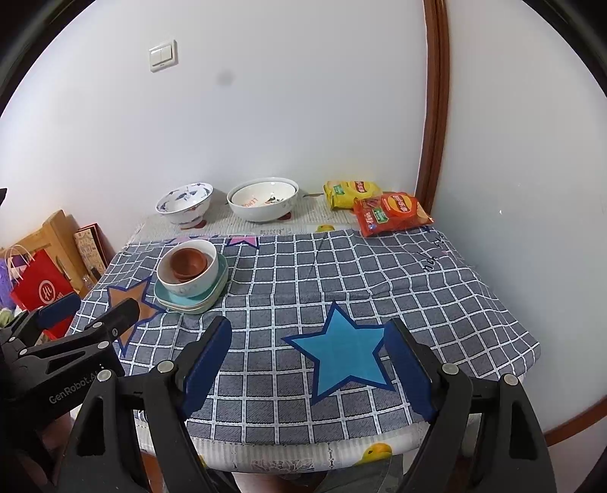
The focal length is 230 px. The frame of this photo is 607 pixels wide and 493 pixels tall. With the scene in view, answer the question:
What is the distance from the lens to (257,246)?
521mm

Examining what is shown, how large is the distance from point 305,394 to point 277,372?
5.3 cm

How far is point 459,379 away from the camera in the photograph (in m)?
0.067

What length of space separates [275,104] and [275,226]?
1.164 ft

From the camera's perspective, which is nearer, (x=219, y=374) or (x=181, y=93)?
(x=219, y=374)

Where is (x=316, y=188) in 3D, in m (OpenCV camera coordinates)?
(0.024, -0.225, 0.730)

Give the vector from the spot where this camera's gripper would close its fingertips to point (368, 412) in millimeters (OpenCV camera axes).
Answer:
(77, 165, 122)

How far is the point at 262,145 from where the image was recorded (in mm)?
623

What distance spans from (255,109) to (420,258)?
58.0cm

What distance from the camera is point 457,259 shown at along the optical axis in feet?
1.509

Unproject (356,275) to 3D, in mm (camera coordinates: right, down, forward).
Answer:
(93, 33, 446)

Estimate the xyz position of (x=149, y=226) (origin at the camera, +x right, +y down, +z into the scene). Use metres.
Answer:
(-0.515, -0.105, 0.624)

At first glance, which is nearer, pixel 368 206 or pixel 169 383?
pixel 169 383

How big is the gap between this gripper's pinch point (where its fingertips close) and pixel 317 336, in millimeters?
234

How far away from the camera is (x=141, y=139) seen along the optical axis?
20.90 inches

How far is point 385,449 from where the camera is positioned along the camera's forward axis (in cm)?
21.0

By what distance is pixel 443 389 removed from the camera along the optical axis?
0.066 m

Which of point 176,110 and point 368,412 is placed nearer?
point 368,412

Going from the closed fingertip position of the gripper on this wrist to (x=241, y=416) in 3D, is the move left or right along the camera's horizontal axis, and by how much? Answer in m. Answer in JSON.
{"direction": "left", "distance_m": 0.090}

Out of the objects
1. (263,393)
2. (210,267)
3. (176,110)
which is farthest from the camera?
(176,110)

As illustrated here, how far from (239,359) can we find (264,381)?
53 mm

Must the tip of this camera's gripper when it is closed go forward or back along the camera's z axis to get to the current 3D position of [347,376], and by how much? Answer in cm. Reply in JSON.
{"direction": "forward", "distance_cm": 16.5}

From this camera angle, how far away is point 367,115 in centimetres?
59.2

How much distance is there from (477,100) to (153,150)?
0.960 meters

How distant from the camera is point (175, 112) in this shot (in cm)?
51.0

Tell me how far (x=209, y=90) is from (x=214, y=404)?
73.3 centimetres

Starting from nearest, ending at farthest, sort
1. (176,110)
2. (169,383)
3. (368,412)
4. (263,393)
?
(169,383), (368,412), (263,393), (176,110)
